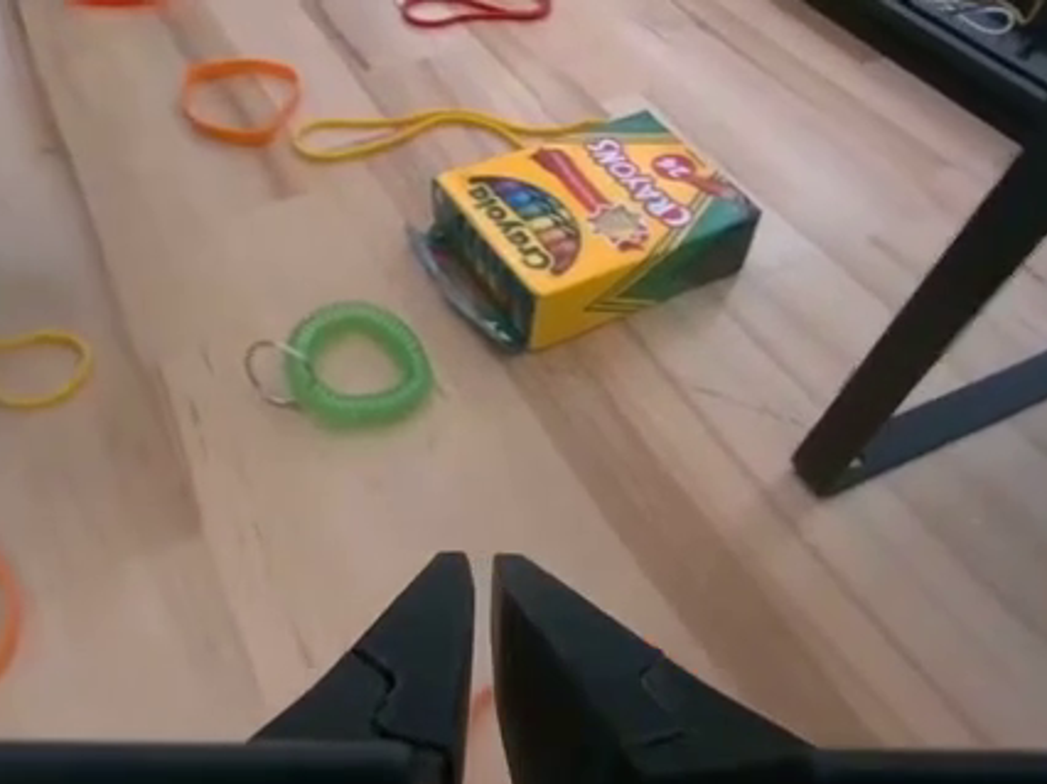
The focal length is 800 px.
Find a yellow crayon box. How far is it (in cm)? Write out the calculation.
Position in the image: (596, 222)
Opposite edges: (436, 279), (728, 182)
Apparent span = sqrt((728 - 436)^2 + (279 - 182)^2) = 308 px
Real span ≈ 11.2 cm
Distance from the camera = focal length * real span / apparent span = 800 * 11.2 / 308 = 29.1 cm
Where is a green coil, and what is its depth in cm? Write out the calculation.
Position in the image: (342, 409)
Opposite edges: (286, 364), (428, 364)
Apparent span = 428 - 286 = 142 px
Real span ≈ 4.7 cm
Distance from the camera = focal length * real span / apparent span = 800 * 4.7 / 142 = 26.5 cm
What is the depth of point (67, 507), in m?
0.240
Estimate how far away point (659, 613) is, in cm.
22.2
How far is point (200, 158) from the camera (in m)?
0.341
